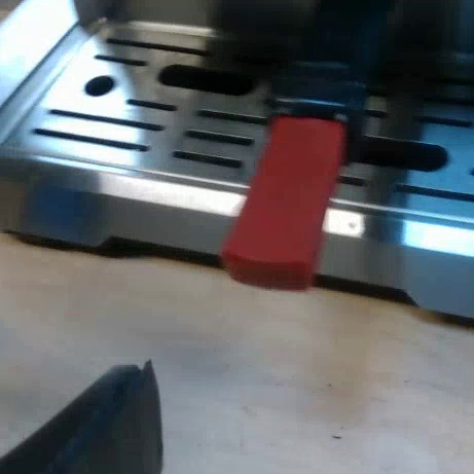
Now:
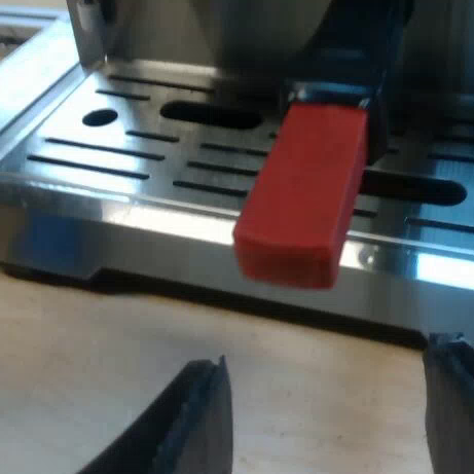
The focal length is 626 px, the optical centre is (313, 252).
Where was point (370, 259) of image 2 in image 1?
[359, 227]
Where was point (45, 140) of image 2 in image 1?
[49, 112]
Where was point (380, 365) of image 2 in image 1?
[371, 319]
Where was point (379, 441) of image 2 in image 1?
[369, 389]
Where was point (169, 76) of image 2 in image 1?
[163, 39]
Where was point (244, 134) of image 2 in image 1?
[240, 100]
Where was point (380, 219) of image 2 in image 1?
[369, 187]
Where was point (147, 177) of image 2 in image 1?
[147, 149]
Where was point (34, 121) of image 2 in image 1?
[37, 90]
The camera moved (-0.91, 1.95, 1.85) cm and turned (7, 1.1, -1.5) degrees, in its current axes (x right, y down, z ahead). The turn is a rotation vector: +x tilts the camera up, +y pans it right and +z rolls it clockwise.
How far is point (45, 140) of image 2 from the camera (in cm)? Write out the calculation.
Same point in image 1: (49, 112)
Lens distortion: small
Corrected for the turn = (49, 112) rotated by (-7, -1.1, 1.5) degrees = (43, 183)
Disparity in y = 183 - 140 = 43 px
Pixels from centre = 183 - 252 = -69 px
Depth = (focal length * move down - pixels from centre * move ahead) / disparity = (626 * 1.95 - (-69) * 1.85) / 43 = (1220.7 - (-127.65)) / 43 = 1348.35 / 43 = 31.4 cm
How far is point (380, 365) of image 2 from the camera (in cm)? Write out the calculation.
Same point in image 1: (371, 319)
Lens distortion: small
Corrected for the turn = (371, 319) rotated by (-7, -1.1, 1.5) degrees = (357, 399)
Disparity in y = 399 - 365 = 34 px
Pixels from centre = 399 - 252 = 147 px
Depth = (focal length * move down - pixels from centre * move ahead) / disparity = (626 * 1.95 - 147 * 1.85) / 34 = (1220.7 - 271.95) / 34 = 948.75 / 34 = 27.9 cm
